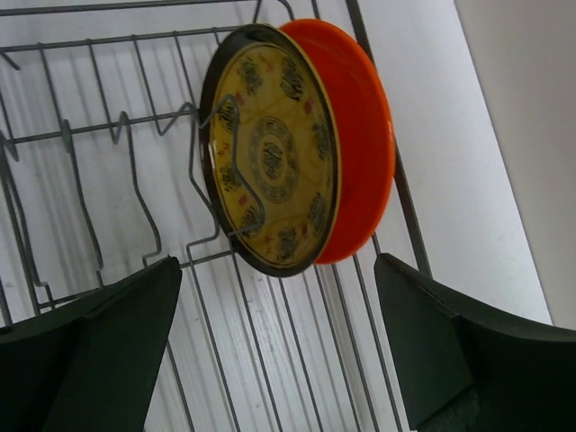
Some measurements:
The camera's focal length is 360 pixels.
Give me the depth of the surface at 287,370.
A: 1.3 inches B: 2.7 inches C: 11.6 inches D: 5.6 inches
C
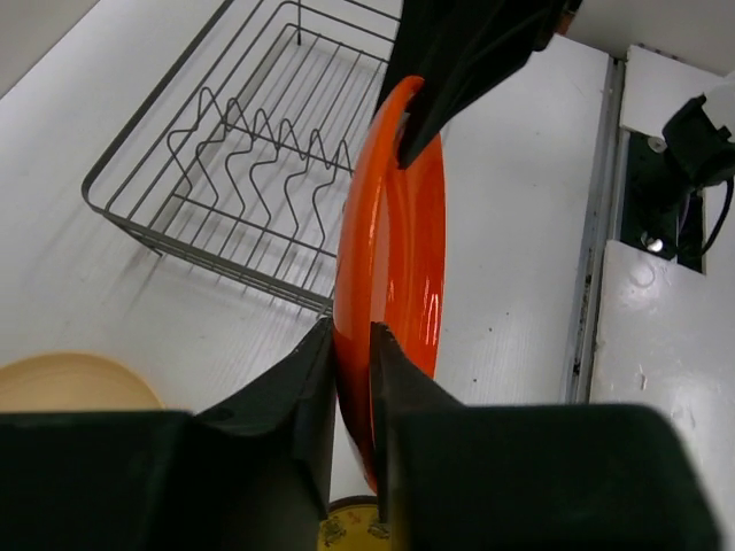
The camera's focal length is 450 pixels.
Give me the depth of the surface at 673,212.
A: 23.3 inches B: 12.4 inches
A
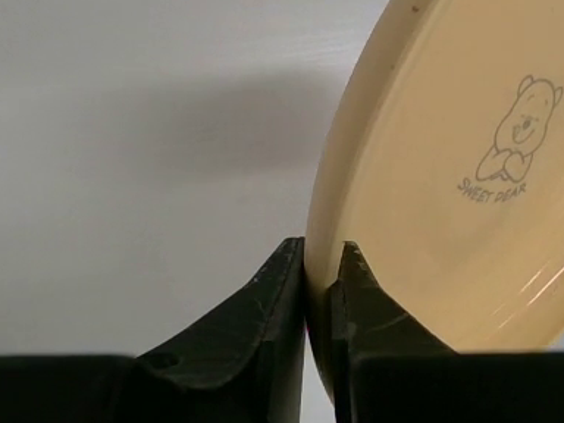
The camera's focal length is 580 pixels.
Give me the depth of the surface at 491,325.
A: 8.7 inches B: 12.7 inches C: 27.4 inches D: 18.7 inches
A
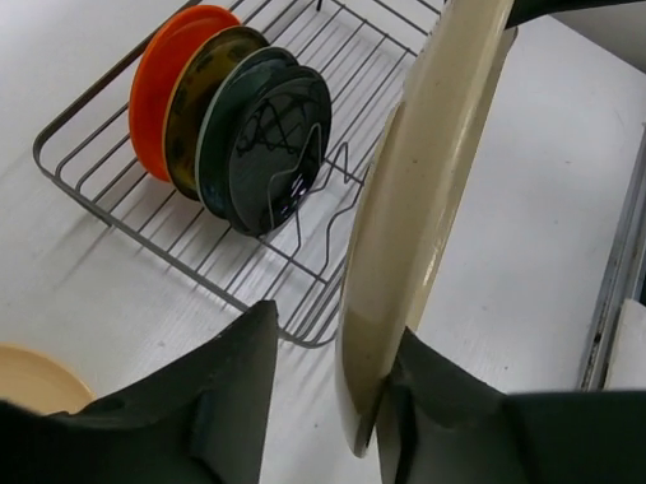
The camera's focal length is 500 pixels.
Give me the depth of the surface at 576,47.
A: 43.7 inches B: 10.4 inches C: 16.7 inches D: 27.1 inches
D
